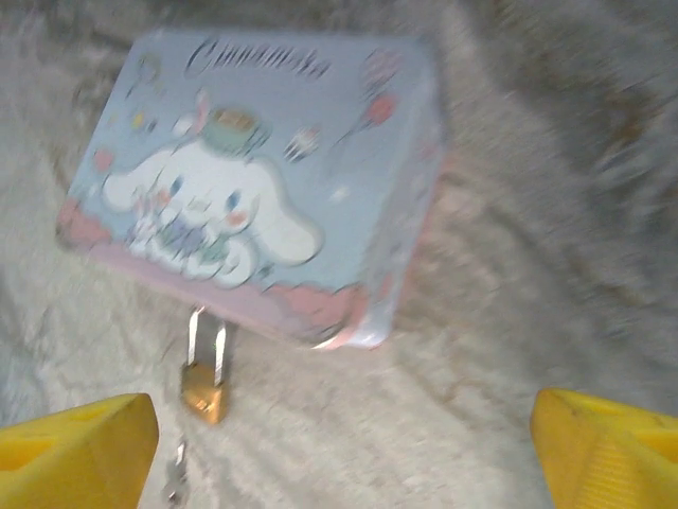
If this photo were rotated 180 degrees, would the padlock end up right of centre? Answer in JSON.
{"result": "yes"}
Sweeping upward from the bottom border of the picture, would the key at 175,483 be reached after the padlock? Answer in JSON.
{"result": "no"}
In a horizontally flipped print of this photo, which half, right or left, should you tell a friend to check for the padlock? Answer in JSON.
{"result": "right"}
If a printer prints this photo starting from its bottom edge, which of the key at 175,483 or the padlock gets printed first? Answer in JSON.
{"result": "the key"}
